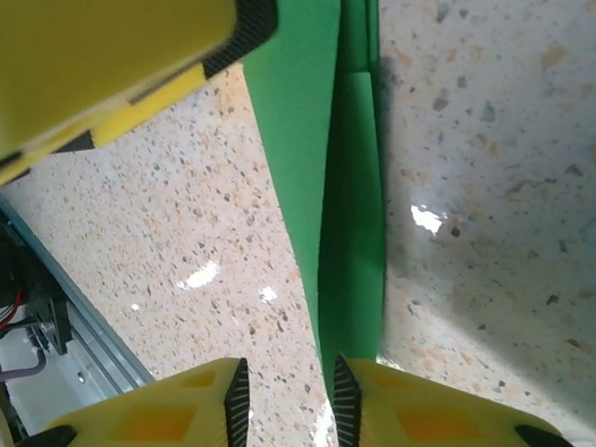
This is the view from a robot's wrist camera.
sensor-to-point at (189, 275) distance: 19 cm
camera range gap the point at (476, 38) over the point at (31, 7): 3 cm
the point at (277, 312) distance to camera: 15 cm
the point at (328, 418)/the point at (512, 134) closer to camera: The point at (512, 134)
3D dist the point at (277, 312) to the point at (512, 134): 9 cm
